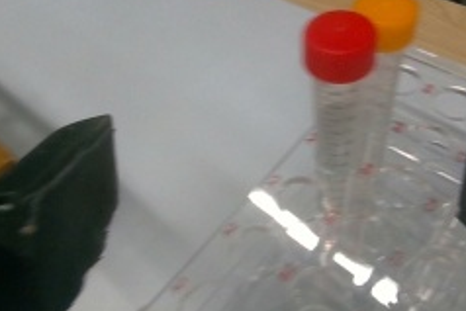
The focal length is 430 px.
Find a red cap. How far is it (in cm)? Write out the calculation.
Location: (339, 32)
Edges: (339, 10), (339, 83)
Span in pixels = 83 - 10 = 73 px
True span ~ 2.1 cm
Depth = focal length * true span / span in pixels = 430 * 2.1 / 73 = 12.4 cm
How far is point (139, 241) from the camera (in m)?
0.222
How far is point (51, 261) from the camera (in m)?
0.066
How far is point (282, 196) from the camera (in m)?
0.152
